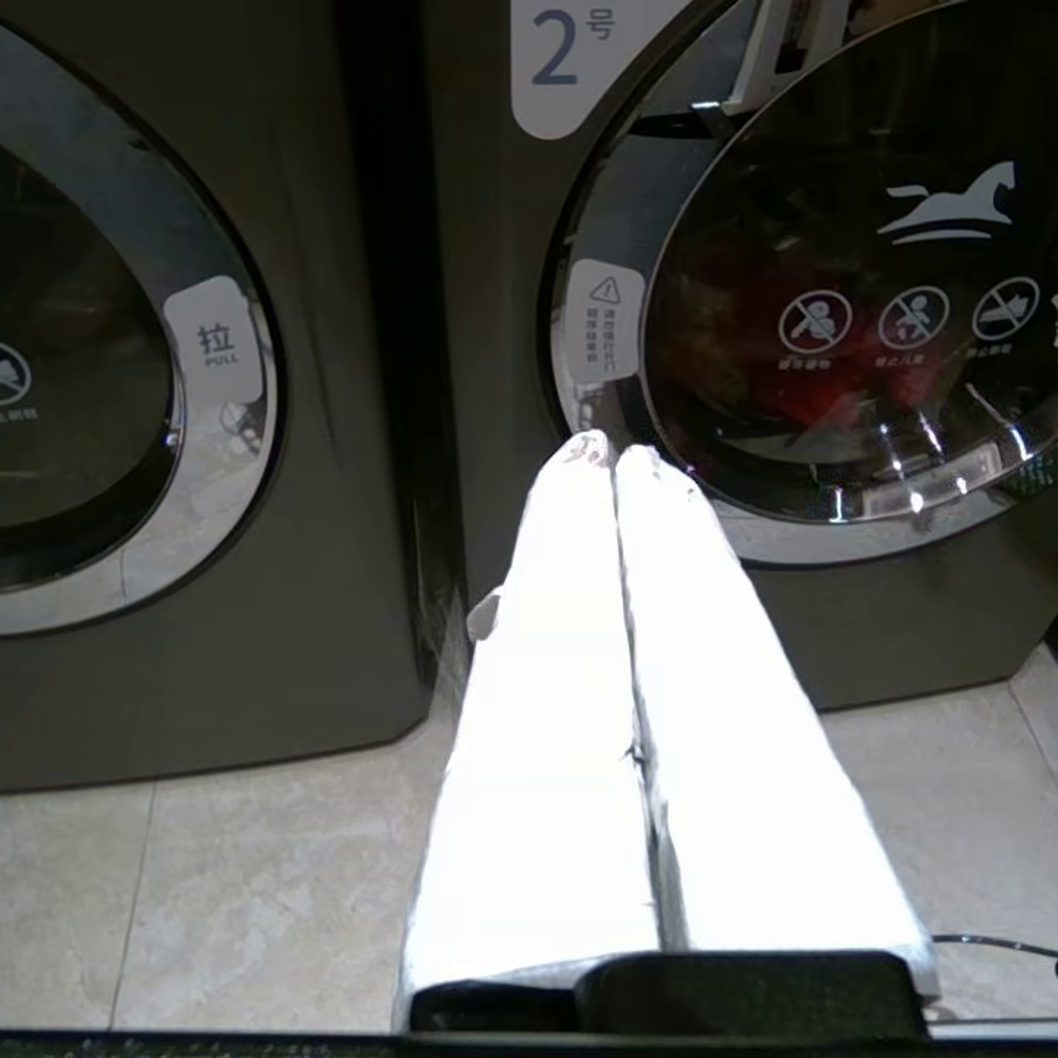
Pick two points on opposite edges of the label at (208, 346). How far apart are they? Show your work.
Real size ≈ 5.4 cm
Edges: (180, 355), (255, 333)
Apparent size = sqrt((255 - 180)^2 + (355 - 333)^2) = 78 px
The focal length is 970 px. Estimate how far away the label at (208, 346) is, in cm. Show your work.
Distance from the camera = focal length * real size / apparent size = 970 * 5.4 / 78 = 67.2 cm
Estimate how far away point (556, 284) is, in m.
0.66
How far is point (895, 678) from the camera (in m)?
1.09
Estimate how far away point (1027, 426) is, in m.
0.82
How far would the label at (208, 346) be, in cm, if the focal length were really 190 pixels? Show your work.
Distance from the camera = focal length * real size / apparent size = 190 * 5.4 / 78 = 13.2 cm
